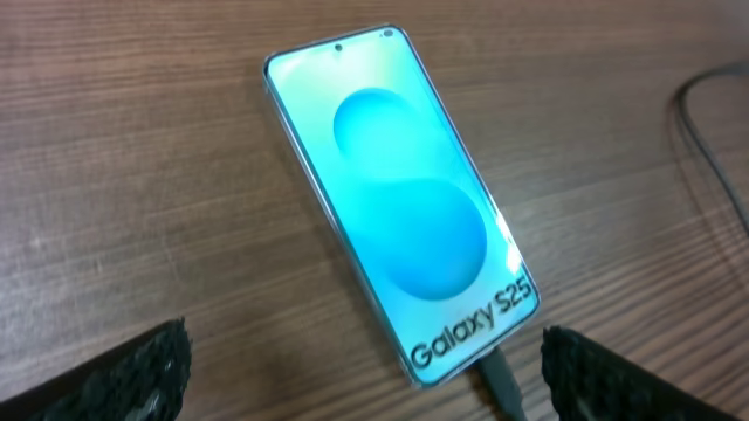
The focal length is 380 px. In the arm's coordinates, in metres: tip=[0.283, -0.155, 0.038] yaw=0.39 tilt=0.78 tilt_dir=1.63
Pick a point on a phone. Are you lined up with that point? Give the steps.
Phone: pixel (406, 202)
Going straight down, the gripper lands at: (330, 336)
Offset right in the image ≈ 0.028 m
Offset up in the image ≈ 0.052 m
Image right, in the arm's axes = (cos(yaw), sin(yaw)) = (cos(0.39), sin(0.39)) = (0.925, 0.380)
Image up, in the arm's axes = (-sin(yaw), cos(yaw)) = (-0.380, 0.925)
Move = offset right · image right + offset up · image up = 0.028 · (0.925, 0.380) + 0.052 · (-0.380, 0.925) = (0.006, 0.059) m
Goal = tip + move = (0.283, -0.155) + (0.006, 0.059) = (0.289, -0.096) m
Length of the move = √(0.006² + 0.059²) = 0.059 m
Lined up (within 0.02 m)? 0.059 ≥ 0.02, so no
